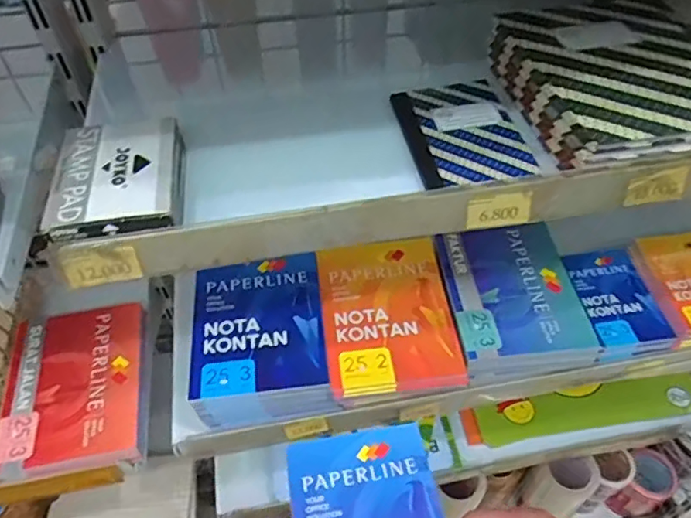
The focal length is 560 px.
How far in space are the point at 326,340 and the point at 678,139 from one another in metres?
0.42

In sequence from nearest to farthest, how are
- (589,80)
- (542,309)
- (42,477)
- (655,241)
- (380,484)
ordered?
(380,484) < (589,80) < (42,477) < (542,309) < (655,241)

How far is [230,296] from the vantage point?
2.363 feet

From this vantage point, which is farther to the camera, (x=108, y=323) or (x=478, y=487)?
(x=478, y=487)

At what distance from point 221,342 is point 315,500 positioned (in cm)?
30.3

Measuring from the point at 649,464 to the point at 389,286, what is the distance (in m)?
0.87

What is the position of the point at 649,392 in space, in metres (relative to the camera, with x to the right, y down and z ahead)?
(0.562, 0.247, 1.035)

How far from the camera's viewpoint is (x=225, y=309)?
2.322ft

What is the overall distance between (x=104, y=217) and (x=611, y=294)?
66.0 centimetres

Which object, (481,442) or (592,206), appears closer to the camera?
(592,206)

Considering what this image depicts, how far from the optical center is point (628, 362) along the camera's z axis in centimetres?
72.6

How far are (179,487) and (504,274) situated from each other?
23.60 inches

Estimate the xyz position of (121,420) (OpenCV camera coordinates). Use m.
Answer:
(-0.262, 0.189, 0.655)

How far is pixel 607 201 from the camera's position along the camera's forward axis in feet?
1.49

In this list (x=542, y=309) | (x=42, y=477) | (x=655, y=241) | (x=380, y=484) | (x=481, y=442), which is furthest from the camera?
(x=481, y=442)

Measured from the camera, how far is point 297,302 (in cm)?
70.3

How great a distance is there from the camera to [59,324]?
746 mm

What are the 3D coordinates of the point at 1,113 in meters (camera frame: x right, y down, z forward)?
(-0.422, -0.179, 0.686)

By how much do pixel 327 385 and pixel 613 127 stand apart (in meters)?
0.39

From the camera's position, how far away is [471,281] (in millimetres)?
728

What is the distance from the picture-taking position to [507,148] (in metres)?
0.47

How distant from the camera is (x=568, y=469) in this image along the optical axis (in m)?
1.07

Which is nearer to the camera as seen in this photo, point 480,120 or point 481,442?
point 480,120
